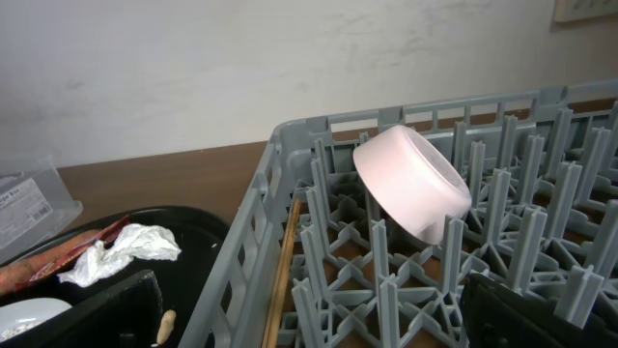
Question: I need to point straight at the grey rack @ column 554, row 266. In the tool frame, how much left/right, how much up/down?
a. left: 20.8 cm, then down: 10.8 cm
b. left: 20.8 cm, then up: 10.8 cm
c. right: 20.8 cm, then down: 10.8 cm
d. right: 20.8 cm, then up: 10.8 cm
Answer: c

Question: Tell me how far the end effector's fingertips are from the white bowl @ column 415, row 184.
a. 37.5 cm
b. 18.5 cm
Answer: b

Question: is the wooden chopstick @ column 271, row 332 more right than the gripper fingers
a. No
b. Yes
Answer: a

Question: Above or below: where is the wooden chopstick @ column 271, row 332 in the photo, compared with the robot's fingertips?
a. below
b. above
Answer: a

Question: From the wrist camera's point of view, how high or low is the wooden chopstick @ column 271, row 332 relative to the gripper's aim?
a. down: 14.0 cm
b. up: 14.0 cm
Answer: a

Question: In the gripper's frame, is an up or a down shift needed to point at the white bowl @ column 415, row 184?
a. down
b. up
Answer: a

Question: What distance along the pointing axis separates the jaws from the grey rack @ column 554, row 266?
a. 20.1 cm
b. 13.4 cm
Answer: b

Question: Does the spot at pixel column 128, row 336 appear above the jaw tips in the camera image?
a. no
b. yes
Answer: a

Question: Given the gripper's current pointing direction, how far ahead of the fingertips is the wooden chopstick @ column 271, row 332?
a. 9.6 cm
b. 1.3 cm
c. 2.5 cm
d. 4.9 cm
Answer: a

